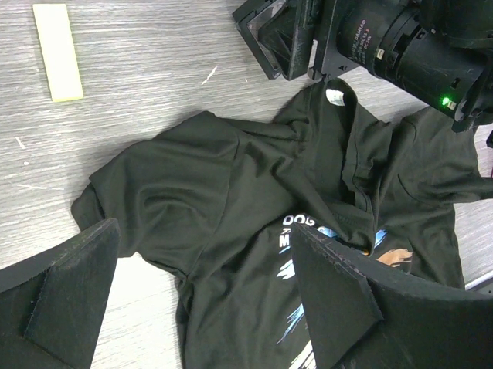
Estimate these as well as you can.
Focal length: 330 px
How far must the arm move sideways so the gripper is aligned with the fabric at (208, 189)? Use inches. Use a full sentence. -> Laterally, the fabric at (208, 189) lies away from the gripper tips by 0.1 inches right.
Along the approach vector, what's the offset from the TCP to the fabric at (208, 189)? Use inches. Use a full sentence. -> The forward offset of the fabric at (208, 189) from the gripper's fingertips along the tool axis is 4.9 inches.
